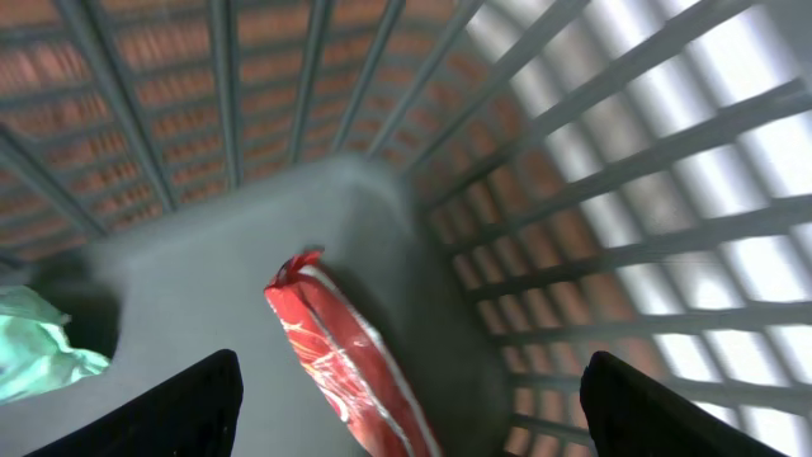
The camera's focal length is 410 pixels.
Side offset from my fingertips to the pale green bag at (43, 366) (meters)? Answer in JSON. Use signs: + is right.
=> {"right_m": -0.161}
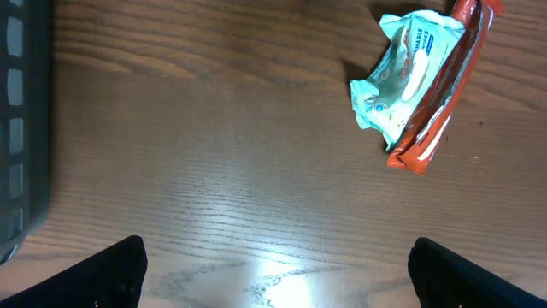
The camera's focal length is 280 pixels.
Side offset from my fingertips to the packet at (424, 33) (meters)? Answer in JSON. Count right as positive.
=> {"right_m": 0.123}
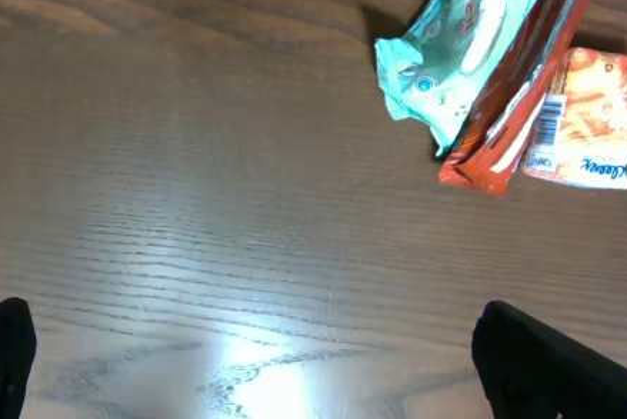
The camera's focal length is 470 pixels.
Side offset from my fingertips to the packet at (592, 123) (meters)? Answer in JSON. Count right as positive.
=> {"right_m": 0.187}
